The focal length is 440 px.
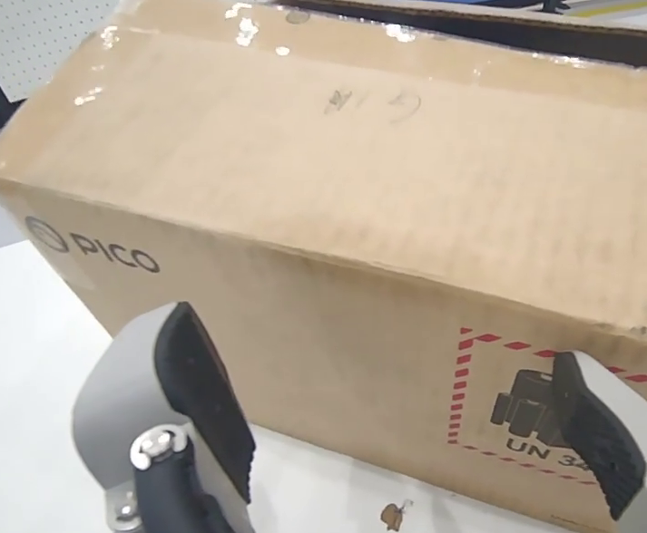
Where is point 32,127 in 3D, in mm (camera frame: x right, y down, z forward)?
(-104, -49, 179)

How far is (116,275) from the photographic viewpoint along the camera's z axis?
18.6 centimetres

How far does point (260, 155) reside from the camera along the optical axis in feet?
0.493

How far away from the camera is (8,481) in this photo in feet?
0.878

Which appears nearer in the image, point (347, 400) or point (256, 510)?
point (347, 400)

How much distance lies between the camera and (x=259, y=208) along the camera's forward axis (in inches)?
5.47

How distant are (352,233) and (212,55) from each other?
96mm

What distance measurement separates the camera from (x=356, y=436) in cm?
21.2

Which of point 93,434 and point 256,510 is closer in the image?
point 93,434

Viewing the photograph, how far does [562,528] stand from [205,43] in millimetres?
274

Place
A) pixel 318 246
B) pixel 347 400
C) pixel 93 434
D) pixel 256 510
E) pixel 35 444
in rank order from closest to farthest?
pixel 93 434, pixel 318 246, pixel 347 400, pixel 256 510, pixel 35 444

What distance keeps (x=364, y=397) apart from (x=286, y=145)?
0.337ft

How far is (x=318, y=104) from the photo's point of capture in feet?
0.506

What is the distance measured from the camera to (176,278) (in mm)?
168

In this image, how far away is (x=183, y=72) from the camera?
0.576 ft

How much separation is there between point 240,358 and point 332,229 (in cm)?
9.4

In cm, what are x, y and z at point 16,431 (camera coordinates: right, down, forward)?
(-19.2, 10.3, 29.3)
